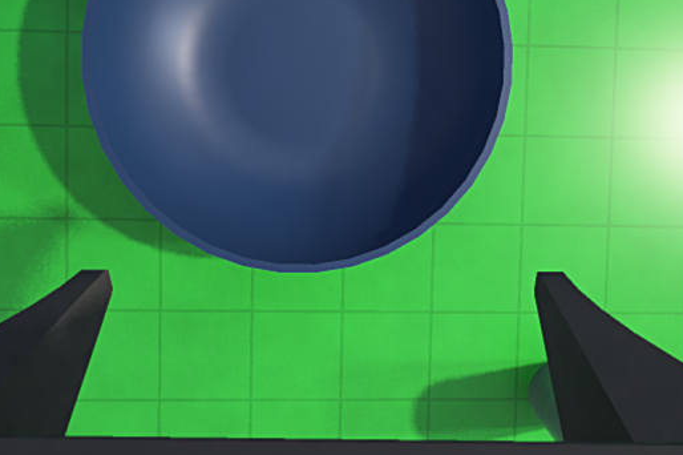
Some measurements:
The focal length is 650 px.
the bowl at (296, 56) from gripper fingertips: 147 mm
